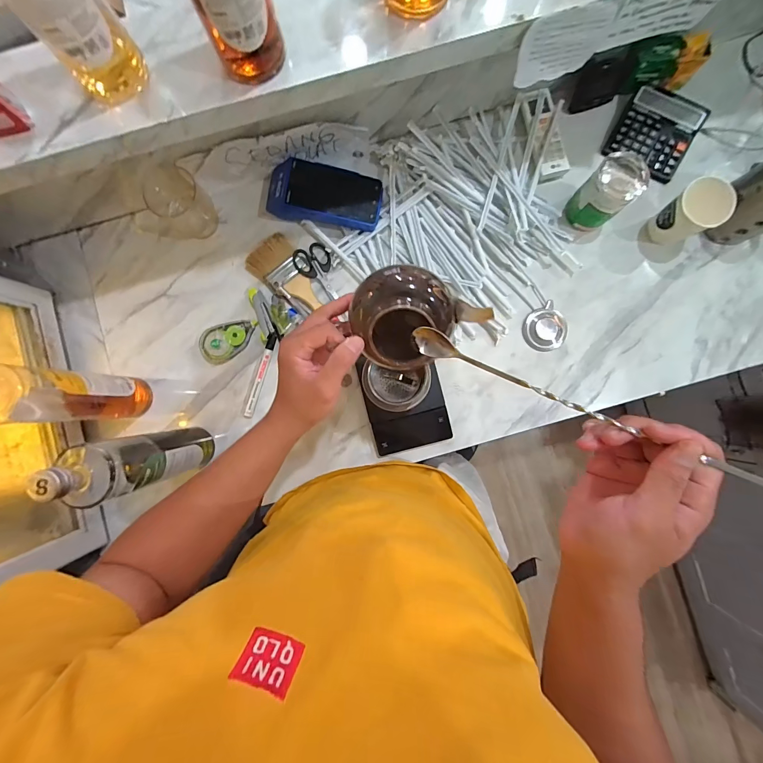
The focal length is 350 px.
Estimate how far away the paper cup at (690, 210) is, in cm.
56.3
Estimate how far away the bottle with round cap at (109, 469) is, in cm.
47.5
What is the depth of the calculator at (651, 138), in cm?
60.4
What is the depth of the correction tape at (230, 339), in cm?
61.3
